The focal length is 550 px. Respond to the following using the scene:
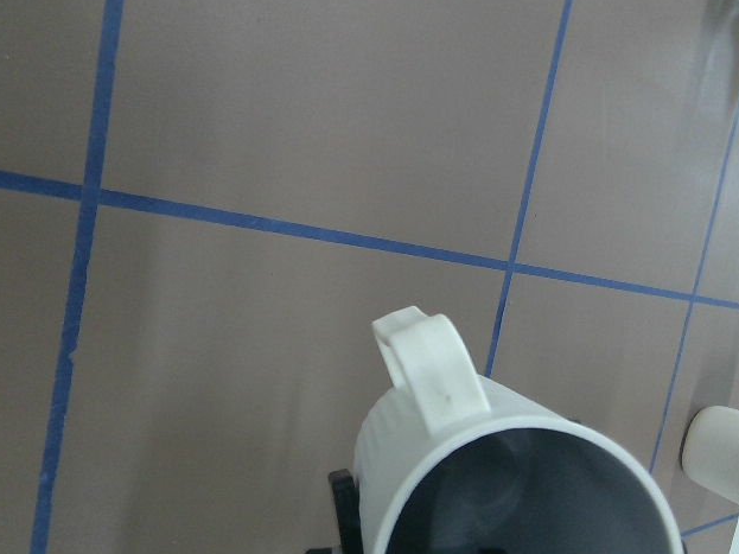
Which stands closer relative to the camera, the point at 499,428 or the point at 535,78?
the point at 499,428

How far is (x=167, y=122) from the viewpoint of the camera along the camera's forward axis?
358mm

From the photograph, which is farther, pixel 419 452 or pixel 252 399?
pixel 252 399

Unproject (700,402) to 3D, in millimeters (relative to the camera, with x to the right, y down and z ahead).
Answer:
(523, 199, 870)

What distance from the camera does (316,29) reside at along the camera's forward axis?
1.325 ft

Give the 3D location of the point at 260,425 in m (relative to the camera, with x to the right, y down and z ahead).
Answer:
(-0.086, 0.117, 0.434)

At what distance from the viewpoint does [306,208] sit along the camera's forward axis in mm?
424

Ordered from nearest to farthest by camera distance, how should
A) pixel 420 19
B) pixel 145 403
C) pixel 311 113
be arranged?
pixel 145 403, pixel 311 113, pixel 420 19

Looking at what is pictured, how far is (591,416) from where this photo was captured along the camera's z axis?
2.290 feet

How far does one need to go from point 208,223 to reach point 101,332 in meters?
0.100

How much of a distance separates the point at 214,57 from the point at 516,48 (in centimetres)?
29.2

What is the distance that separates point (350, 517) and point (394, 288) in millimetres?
323

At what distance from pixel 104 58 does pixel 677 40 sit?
0.644m

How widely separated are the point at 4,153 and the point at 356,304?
0.874 feet

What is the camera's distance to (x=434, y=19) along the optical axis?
0.461 meters

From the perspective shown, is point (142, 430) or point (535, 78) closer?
point (142, 430)

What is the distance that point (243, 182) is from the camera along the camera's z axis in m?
0.393

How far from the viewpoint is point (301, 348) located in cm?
44.3

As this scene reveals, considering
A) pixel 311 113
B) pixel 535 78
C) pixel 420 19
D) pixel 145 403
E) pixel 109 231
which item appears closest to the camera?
pixel 109 231

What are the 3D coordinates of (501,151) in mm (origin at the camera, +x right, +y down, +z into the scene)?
(126, -120, 530)

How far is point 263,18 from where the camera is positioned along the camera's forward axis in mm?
381

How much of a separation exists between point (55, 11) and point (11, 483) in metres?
0.286

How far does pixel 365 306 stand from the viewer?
0.472m
